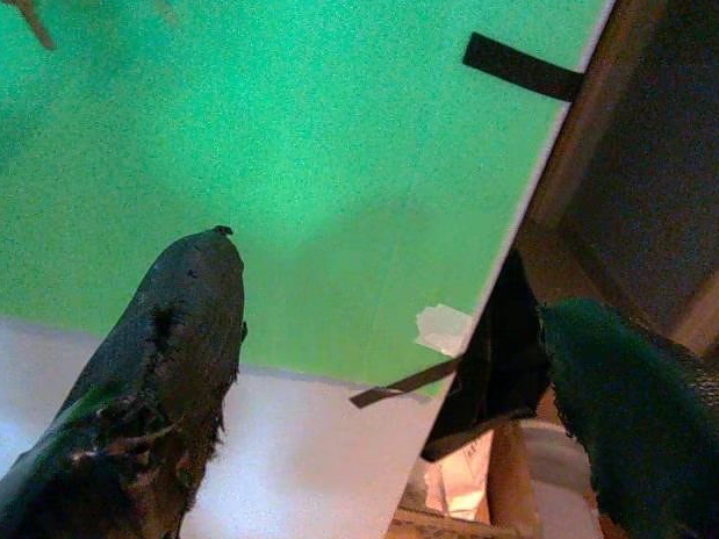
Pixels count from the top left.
Input: For my depth test, please say which of the point at 174,516 and the point at 293,48 is the farther object. Answer in a sentence.
Output: Comparing the point at 293,48 and the point at 174,516, the more distant object is the point at 293,48.
Input: Is the point at 669,412 farther from the camera than the point at 419,124?
Output: No.
Input: From the camera, how far is the point at 11,211? Answer in a sentence.
Output: The image puts the point at 11,211 at a depth of 32.0 cm.
Input: Give the depth of the point at 652,451 relative to the camera. Answer in a sentence.
Output: The depth at the point at 652,451 is 6.8 cm.
